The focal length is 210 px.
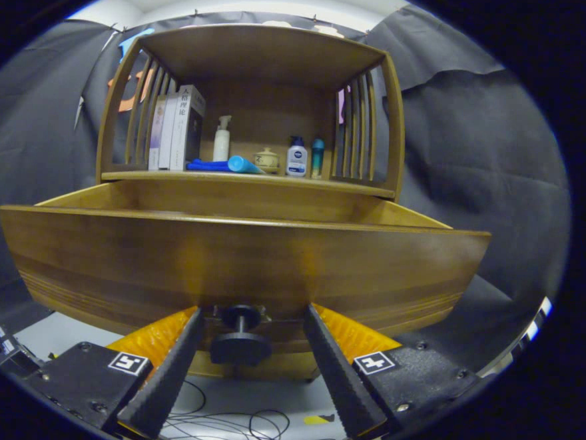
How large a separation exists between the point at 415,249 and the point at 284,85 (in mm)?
714

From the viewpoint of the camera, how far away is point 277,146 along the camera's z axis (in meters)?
0.646

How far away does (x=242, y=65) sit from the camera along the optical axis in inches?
17.71

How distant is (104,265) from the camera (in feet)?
0.336

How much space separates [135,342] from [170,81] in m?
0.725

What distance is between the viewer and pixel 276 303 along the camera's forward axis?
0.448ft

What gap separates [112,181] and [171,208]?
0.457 ft

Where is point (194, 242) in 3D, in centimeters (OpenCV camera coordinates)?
(-5.5, 1.4, 11.1)

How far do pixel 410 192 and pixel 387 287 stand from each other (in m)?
0.940

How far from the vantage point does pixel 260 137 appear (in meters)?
0.627

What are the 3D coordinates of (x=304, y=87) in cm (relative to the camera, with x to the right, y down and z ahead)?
(6.5, -52.4, 60.2)

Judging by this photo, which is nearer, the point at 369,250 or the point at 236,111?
the point at 369,250

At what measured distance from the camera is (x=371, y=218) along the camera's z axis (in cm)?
40.2

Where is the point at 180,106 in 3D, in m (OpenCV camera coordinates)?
(-0.266, -0.336, 0.412)

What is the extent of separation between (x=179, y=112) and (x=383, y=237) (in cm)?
54.6

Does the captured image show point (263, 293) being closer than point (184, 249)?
No

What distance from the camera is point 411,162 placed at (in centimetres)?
90.1

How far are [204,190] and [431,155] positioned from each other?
937 millimetres

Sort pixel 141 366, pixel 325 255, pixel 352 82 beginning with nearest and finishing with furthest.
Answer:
pixel 141 366 < pixel 325 255 < pixel 352 82

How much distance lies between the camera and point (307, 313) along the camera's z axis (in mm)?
138

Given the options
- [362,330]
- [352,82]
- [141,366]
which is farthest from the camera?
[352,82]

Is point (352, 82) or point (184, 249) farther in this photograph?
point (352, 82)

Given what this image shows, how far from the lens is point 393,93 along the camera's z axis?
33.0 cm
